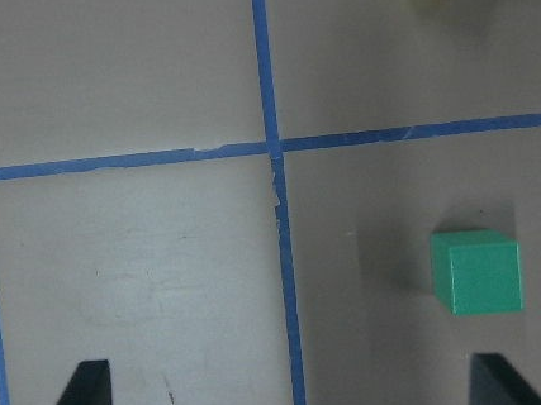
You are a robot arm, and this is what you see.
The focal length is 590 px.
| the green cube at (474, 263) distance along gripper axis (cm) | 24.7 |
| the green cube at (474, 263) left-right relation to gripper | right |
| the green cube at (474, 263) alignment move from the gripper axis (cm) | right by 14.9 and down by 4.4 |
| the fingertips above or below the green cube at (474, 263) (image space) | below |
